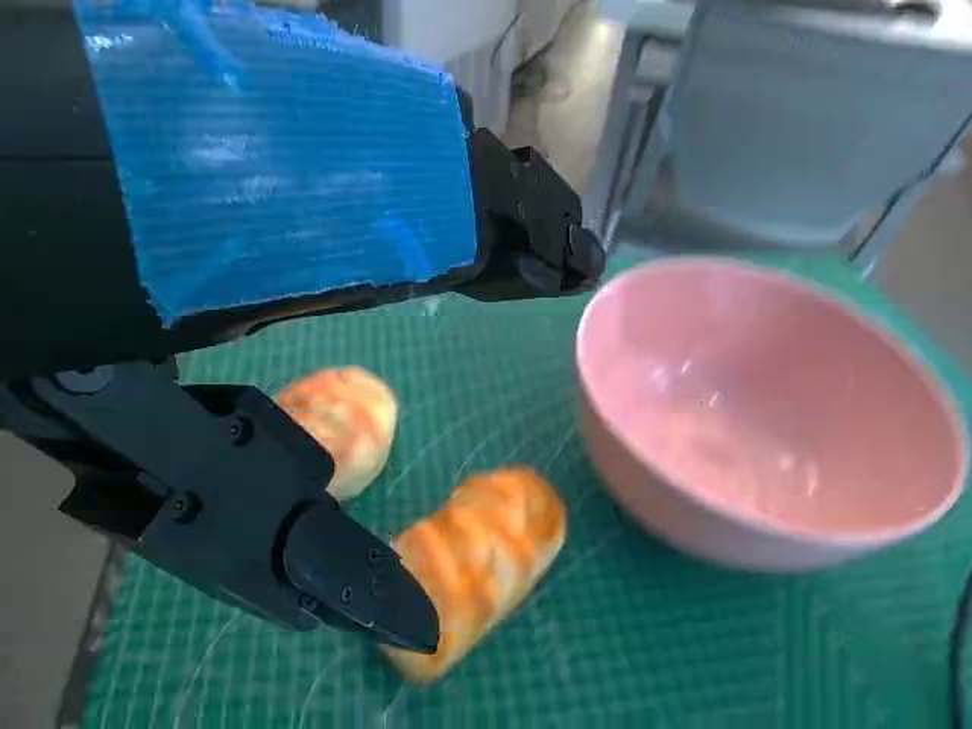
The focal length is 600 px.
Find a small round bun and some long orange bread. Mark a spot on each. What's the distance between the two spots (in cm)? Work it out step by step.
Small round bun: pixel (342, 424), depth ≈ 31.7 cm
Long orange bread: pixel (474, 561), depth ≈ 27.8 cm
Difference across the image ≈ 9.3 cm
Depth difference = 31.7 − 27.8 = 3.9 cm
Total distance = √(difference across the image² + depth difference²) = √(9.3² + 3.9²) = 10.1 cm
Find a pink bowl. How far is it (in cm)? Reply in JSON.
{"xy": [770, 444], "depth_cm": 36.5}
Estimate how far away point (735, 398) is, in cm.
38.2
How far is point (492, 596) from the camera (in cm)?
27.5
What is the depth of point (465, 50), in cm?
155.2
